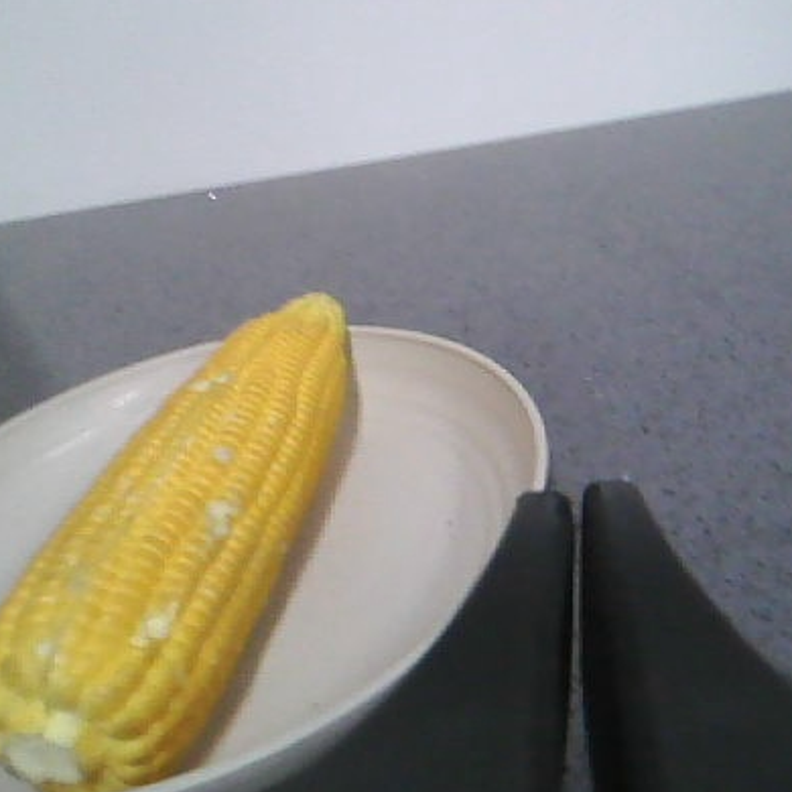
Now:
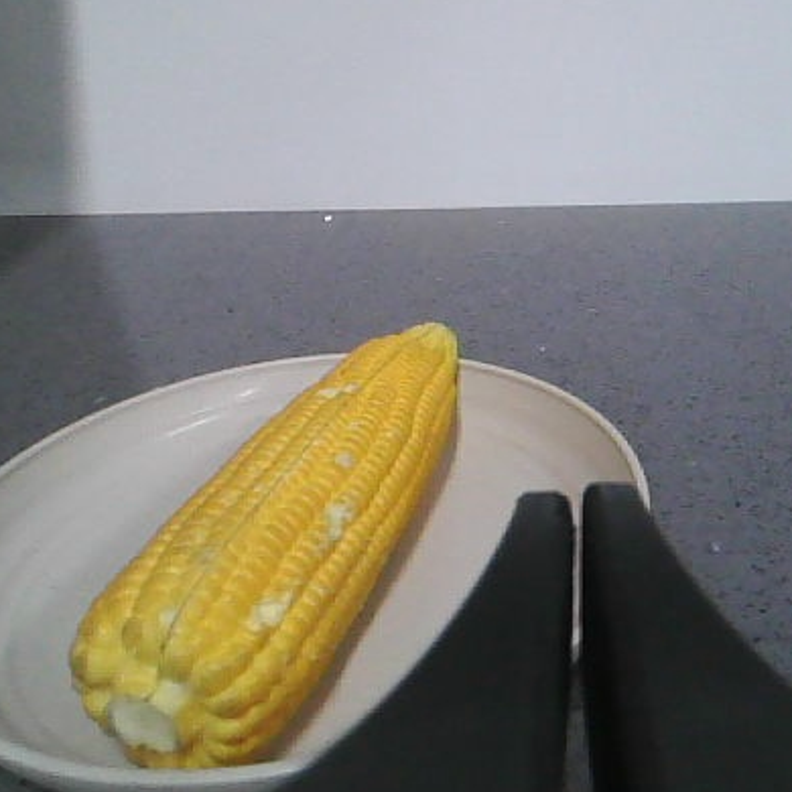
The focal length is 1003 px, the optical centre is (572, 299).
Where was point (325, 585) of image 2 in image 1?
[217, 587]
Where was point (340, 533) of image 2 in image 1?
[226, 530]
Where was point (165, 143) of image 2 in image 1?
[26, 143]
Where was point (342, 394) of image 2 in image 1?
[215, 386]
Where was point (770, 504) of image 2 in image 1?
[675, 424]
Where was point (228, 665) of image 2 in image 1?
[118, 686]
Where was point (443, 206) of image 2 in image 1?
[331, 166]
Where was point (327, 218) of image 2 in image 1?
[212, 196]
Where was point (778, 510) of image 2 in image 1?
[683, 429]
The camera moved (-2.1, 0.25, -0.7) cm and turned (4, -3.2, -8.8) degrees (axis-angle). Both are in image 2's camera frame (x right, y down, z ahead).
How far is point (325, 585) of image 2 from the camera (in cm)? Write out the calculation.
In image 1: (217, 587)
Lens distortion: small
With the camera's turn undone = (217, 587) rotated by (-4, 3.2, 8.8) degrees = (227, 604)
Disparity in x = 227 - 325 = -98 px
Pixels from centre = 227 - 572 = -345 px
Depth = (focal length · move right - pixels from centre · move ahead) / disparity = (1003 · (-2.1) - (-345) · (-0.7)) / (-98) = (-2106.3 - 241.5) / (-98) = -2347.8 / (-98) = 24.0 cm
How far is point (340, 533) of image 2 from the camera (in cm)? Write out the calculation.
In image 1: (226, 530)
Lens distortion: small
With the camera's turn undone = (226, 530) rotated by (-4, 3.2, 8.8) degrees = (246, 548)
Disparity in x = 246 - 340 = -94 px
Pixels from centre = 246 - 572 = -326 px
Depth = (focal length · move right - pixels from centre · move ahead) / disparity = (1003 · (-2.1) - (-326) · (-0.7)) / (-94) = (-2106.3 - 228.2) / (-94) = -2334.5 / (-94) = 24.8 cm
